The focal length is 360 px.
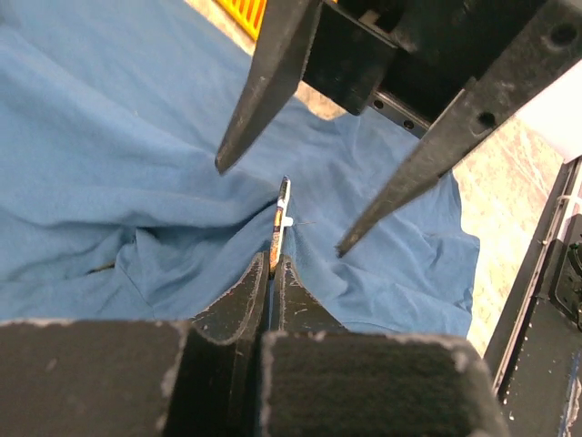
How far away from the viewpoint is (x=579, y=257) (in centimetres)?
45.9

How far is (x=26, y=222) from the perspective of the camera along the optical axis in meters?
0.24

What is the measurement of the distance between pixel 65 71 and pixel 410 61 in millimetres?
309

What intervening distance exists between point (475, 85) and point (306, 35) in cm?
7.2

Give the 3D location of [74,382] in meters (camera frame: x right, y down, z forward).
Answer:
(-0.019, 0.014, 0.030)

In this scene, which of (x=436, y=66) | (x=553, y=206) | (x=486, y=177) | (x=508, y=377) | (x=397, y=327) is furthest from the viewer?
(x=553, y=206)

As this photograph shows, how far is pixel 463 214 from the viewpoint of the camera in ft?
1.44

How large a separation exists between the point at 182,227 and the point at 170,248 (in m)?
0.02

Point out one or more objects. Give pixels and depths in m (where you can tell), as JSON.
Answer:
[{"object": "brooch", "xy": [279, 228]}, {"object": "shirt", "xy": [109, 164], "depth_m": 0.290}]

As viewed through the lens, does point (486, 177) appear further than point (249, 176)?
Yes

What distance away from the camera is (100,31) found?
361 millimetres

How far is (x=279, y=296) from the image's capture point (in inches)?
3.87

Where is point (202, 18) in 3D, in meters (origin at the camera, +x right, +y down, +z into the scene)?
(-0.108, -0.249, 0.435)

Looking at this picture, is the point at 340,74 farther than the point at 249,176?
No

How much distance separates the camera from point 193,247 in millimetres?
283

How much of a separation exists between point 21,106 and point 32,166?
0.06m

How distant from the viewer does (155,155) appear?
30.0 centimetres

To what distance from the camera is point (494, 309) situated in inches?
14.98
